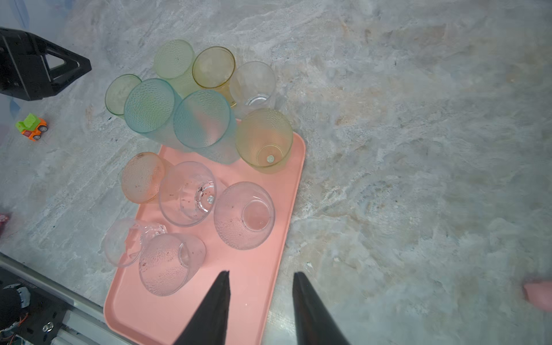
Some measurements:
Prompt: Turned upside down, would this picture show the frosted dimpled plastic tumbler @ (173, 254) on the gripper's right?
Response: Yes.

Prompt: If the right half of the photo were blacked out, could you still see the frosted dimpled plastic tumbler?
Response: Yes.

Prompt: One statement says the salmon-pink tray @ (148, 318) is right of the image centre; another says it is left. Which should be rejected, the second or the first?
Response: The first.

